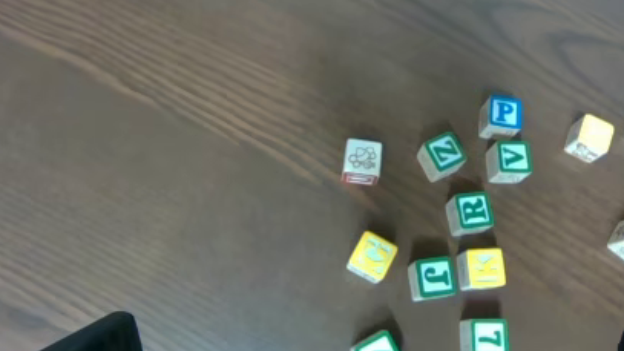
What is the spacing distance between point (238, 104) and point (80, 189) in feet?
0.485

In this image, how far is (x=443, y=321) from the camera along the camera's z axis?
406 mm

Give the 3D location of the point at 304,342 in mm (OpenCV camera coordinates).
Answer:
(-5, 133, 402)

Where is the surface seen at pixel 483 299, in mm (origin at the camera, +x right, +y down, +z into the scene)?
(147, 106, 411)

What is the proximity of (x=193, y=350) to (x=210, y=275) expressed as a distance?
5.8 centimetres

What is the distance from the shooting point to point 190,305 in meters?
0.412

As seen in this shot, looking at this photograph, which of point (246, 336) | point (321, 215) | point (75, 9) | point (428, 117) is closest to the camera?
point (246, 336)

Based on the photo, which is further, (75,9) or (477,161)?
(75,9)

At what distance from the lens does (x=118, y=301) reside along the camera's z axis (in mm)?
413

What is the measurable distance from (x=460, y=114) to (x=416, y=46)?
0.273ft

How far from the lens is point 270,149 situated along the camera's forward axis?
1.485 feet

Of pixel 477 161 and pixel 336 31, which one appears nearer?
pixel 477 161

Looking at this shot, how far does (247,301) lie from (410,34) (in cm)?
29.7

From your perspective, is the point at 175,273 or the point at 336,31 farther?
the point at 336,31

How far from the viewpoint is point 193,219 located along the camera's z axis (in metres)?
0.433

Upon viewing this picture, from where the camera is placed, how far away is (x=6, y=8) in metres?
0.495

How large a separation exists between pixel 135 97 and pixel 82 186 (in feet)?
0.294

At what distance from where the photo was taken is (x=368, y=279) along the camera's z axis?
1.327 feet

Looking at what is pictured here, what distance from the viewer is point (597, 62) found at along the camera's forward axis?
486 millimetres

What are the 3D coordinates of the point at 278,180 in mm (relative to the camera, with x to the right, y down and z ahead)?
(-28, 4, 444)

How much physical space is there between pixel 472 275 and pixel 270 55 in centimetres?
27.3

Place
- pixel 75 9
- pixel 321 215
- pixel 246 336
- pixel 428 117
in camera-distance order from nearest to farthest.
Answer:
pixel 246 336 < pixel 321 215 < pixel 428 117 < pixel 75 9

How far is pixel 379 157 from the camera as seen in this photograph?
0.419 m
